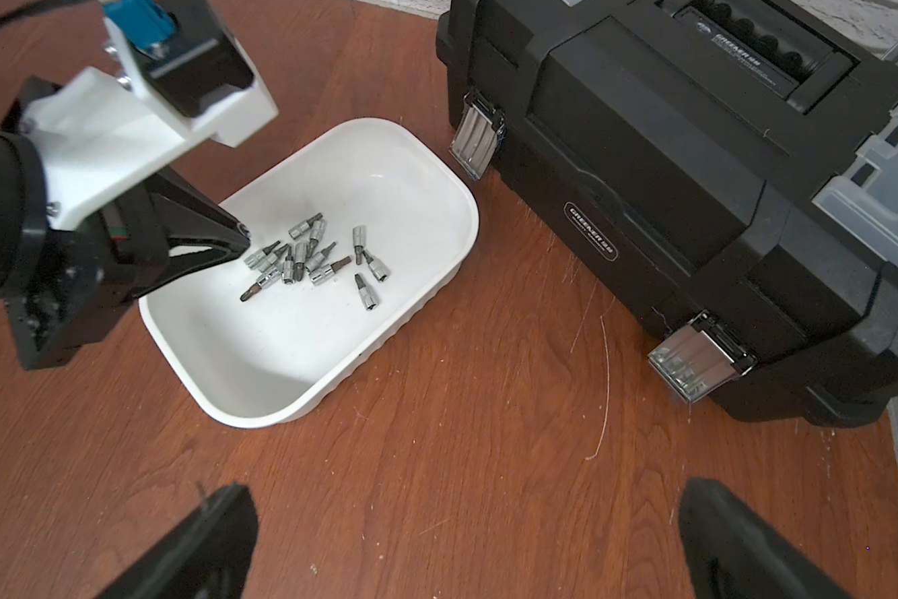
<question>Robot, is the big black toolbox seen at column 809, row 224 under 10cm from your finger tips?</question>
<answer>No.</answer>
